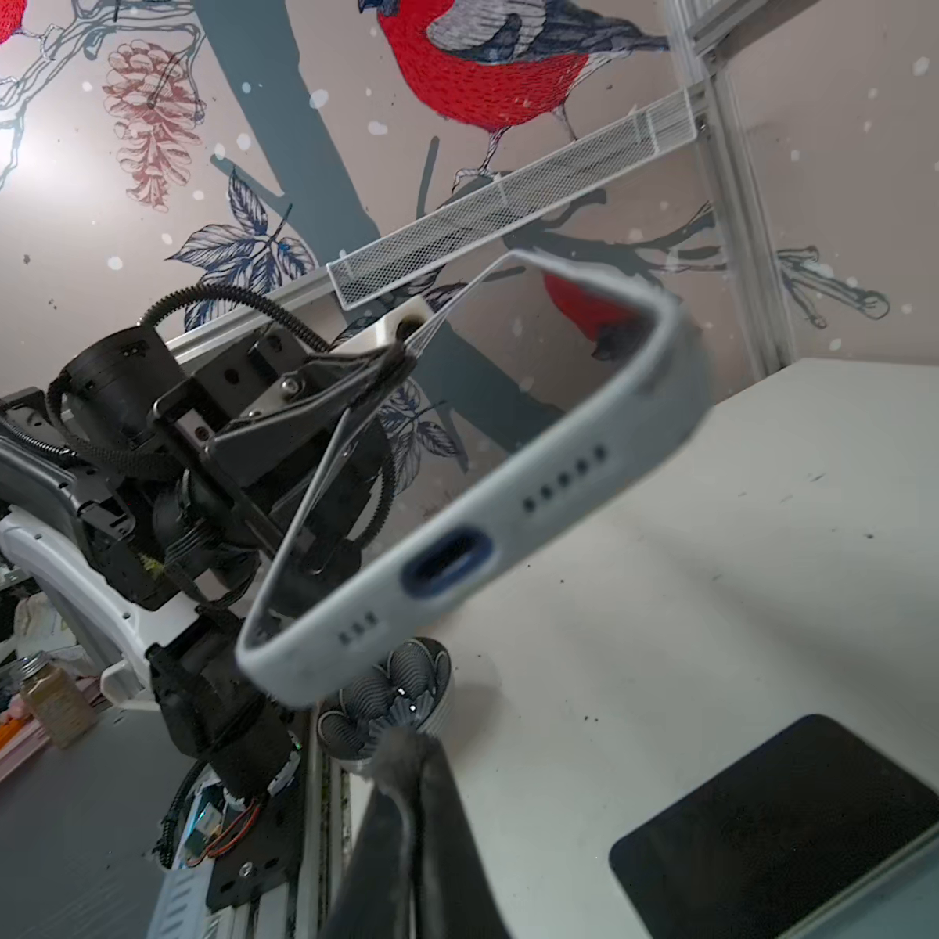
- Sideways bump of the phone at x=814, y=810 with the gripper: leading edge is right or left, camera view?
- right
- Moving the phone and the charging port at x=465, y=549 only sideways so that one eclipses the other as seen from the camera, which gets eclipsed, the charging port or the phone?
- the phone
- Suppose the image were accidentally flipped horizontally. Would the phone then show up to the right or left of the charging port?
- left
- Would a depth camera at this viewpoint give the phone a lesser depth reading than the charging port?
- no
